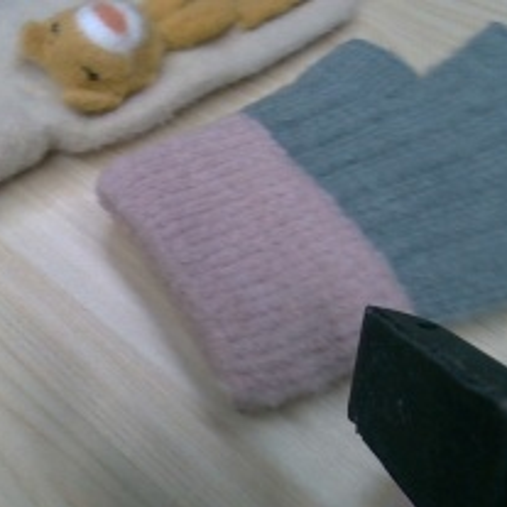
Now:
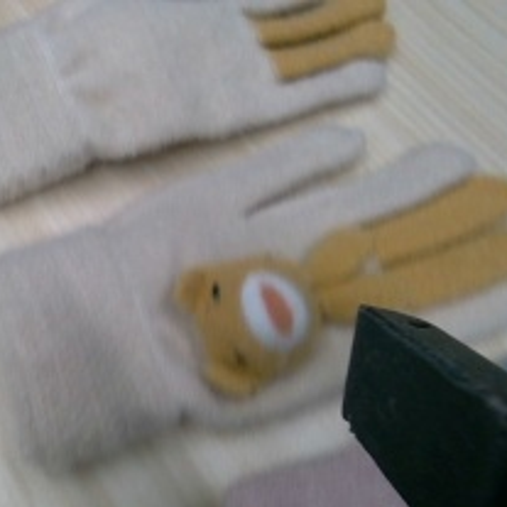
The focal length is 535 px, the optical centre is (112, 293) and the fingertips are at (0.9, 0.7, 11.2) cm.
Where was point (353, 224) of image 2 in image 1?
out of view
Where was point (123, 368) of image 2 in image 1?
out of view
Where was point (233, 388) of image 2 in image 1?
[90, 100]
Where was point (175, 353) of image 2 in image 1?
[32, 96]
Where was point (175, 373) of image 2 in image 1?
[36, 109]
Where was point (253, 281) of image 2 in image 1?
[85, 6]
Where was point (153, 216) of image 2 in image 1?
out of view
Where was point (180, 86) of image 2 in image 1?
out of view
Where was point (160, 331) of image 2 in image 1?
[17, 86]
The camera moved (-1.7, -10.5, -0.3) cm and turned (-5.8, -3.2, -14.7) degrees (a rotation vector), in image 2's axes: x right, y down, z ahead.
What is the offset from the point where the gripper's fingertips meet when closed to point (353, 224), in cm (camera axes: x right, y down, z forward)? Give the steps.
Same point in image 1: out of view, so can't triangulate
Depth ≈ 19.3 cm
Right of the camera = (x - centre x) × depth / focal length = (353 - 112) × 19.3 / 535 = 8.7 cm
Down from the camera = (y - centre y) × depth / focal length = (224 - 293) × 19.3 / 535 = -2.5 cm
Offset = (right, down, depth) - fingertips = (8.7, -2.5, 19.3) - (0.9, 0.7, 11.2) = (7.8, -3.2, 8.1) cm
If I closed now, would that point be between the fingertips? no
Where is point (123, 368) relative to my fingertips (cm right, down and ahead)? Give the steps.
Same point in image 1: out of view, so can't triangulate
Depth ≈ 17.0 cm
Right of the camera = (x - centre x) × depth / focal length = (123 - 112) × 17.0 / 535 = 0.3 cm
Down from the camera = (y - centre y) × depth / focal length = (368 - 293) × 17.0 / 535 = 2.4 cm
Offset = (right, down, depth) - fingertips = (0.3, 2.4, 17.0) - (0.9, 0.7, 11.2) = (-0.6, 1.7, 5.8) cm
If I closed now, would that point be between the fingertips? no
